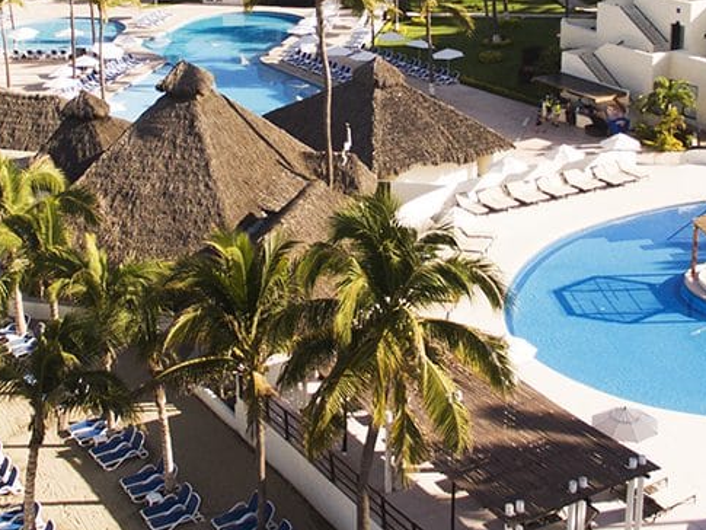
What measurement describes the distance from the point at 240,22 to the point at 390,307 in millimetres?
49939

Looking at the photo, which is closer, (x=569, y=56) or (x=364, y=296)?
(x=364, y=296)

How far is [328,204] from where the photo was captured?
30.8 meters

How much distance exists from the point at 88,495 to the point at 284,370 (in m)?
7.04

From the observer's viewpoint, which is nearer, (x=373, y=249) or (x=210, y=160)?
(x=373, y=249)

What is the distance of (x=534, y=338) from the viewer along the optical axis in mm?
29630

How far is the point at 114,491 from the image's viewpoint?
2370cm

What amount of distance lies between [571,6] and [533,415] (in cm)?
4173

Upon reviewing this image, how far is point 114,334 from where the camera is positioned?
829 inches

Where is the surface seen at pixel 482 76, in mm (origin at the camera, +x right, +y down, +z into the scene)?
(4600, -6691, 51657)

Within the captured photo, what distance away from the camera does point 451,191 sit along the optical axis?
3655cm

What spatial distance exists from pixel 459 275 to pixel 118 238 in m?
14.7

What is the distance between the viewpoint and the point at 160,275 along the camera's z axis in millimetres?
21838

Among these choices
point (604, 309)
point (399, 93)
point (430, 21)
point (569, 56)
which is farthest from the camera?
point (430, 21)

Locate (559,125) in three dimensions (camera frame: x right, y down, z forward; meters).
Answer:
(6.38, -4.29, 44.88)

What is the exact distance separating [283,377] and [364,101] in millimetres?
20647

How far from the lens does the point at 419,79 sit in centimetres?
5116

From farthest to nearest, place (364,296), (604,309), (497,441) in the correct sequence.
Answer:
(604,309), (497,441), (364,296)

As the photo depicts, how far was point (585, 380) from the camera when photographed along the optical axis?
27551mm

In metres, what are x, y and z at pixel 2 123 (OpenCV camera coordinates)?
(-9.35, -3.79, 38.99)

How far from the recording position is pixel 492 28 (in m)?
57.1

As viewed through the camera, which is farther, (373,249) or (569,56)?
(569,56)

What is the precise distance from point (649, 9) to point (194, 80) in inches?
692
